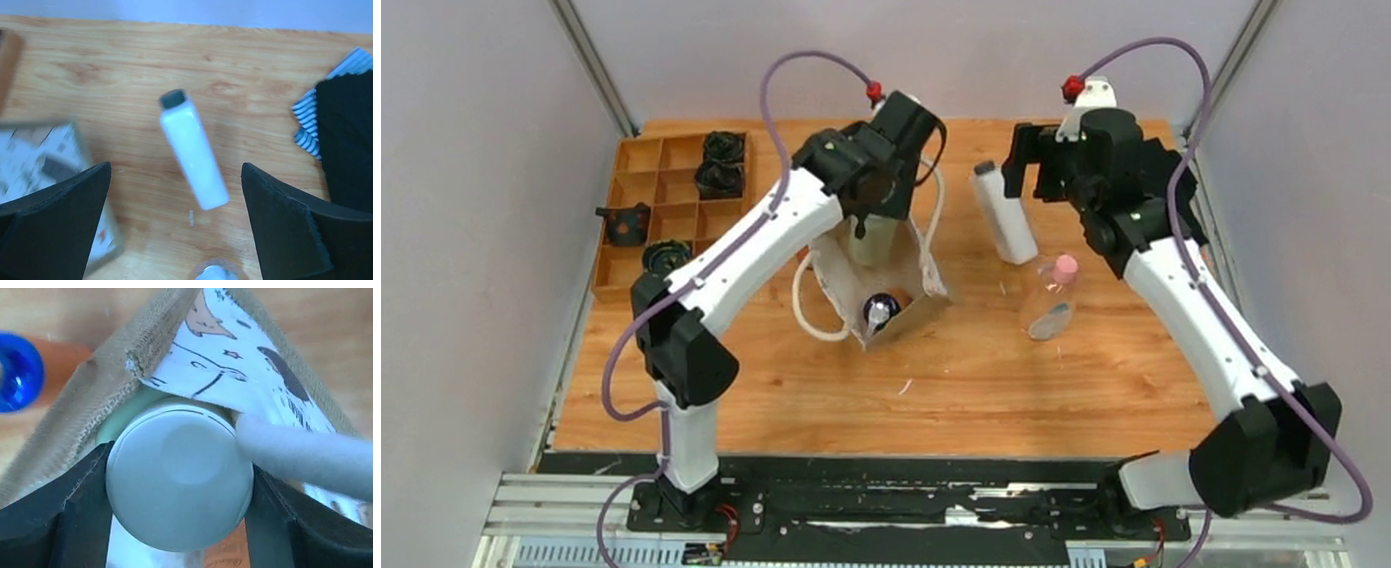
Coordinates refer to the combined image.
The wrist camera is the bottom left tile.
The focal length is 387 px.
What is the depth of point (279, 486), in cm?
10.7
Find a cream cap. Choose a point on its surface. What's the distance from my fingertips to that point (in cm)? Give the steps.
Where the fingertips would meet: at (181, 459), depth ≈ 14.9 cm
Cream cap: at (180, 468), depth ≈ 12.5 cm
Ahead = object depth - fingertip depth = 12.5 - 14.9 = -2.4 cm
Right of the fingertips ≈ 0.0 cm
Down from the fingertips ≈ 0.0 cm
Distance = √(ahead² + right² + down²) = √((-2.4)² + 0.0² + 0.0²) = 2.4 cm
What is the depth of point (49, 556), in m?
0.077
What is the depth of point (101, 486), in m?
0.121
